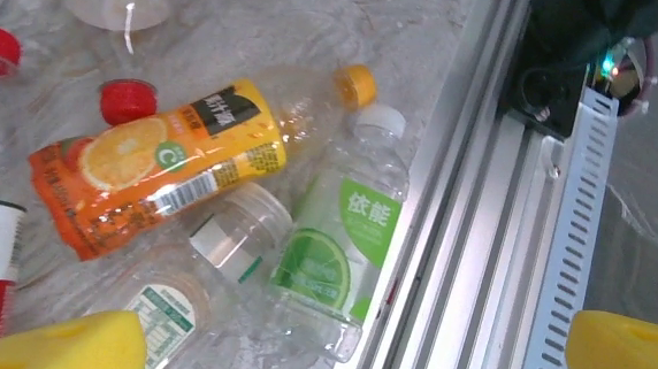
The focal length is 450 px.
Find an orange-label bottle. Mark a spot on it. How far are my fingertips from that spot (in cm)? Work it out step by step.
Where the fingertips would meet: at (354, 337), depth: about 9.3 cm
Orange-label bottle: at (108, 186), depth: about 22.1 cm
Forward = object depth - fingertip depth = 22.1 - 9.3 = 12.8 cm
Right of the fingertips: about -11.9 cm
Down from the fingertips: about -2.5 cm
Distance = sqrt(forward^2 + right^2 + down^2) = sqrt(12.8^2 + (-11.9)^2 + (-2.5)^2) = 17.7 cm
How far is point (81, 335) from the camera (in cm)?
7.8
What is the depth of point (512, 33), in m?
0.420
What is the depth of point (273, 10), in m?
0.350
